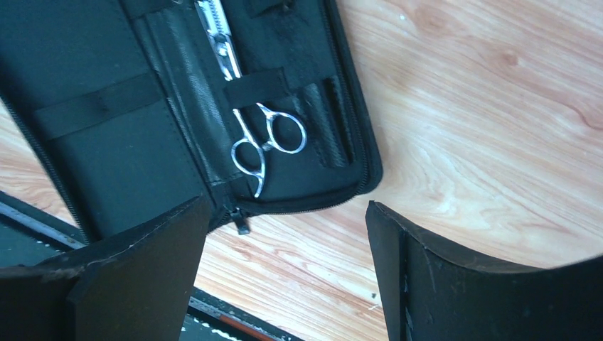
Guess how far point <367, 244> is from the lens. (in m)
0.224 m.
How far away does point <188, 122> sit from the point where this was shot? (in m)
0.204 m.
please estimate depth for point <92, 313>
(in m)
0.067 m.
